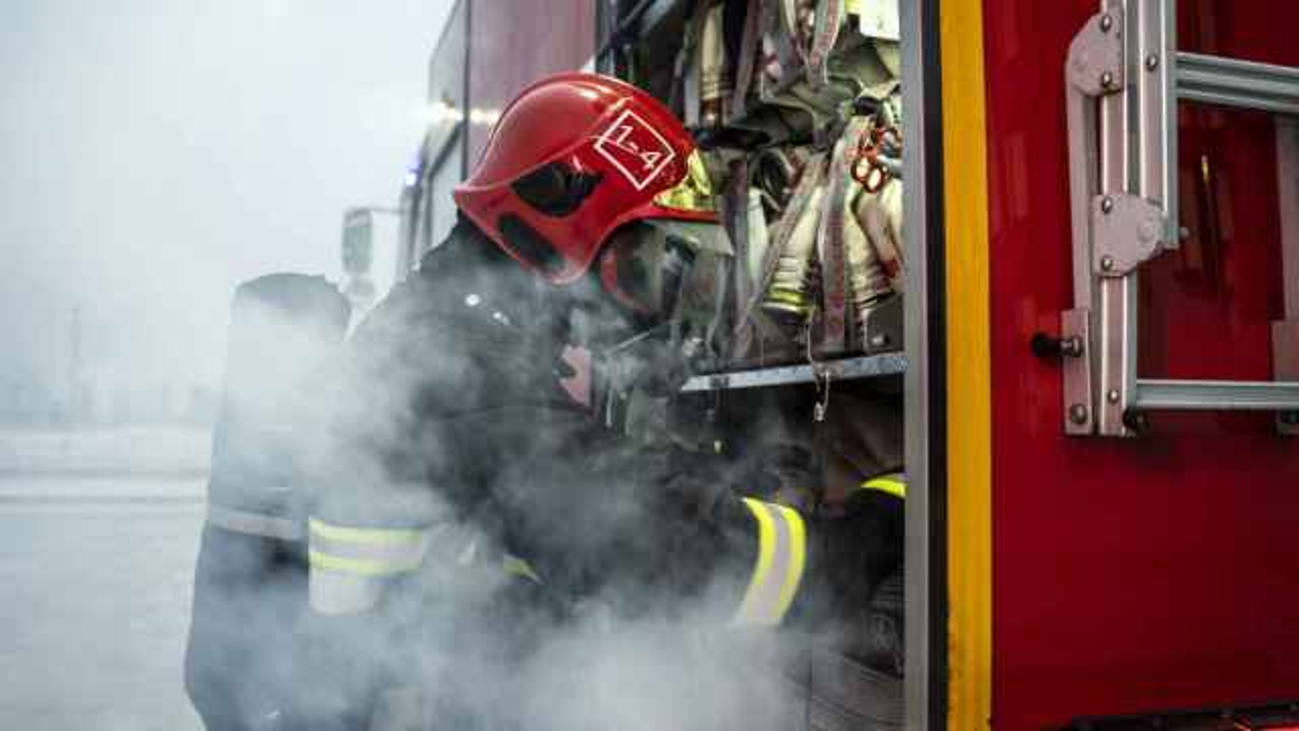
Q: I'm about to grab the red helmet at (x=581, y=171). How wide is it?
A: 0.23 meters
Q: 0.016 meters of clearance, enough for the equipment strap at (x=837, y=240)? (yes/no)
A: no
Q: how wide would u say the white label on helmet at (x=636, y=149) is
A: 0.09 meters
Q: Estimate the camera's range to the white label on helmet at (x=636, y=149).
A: 1.63 meters
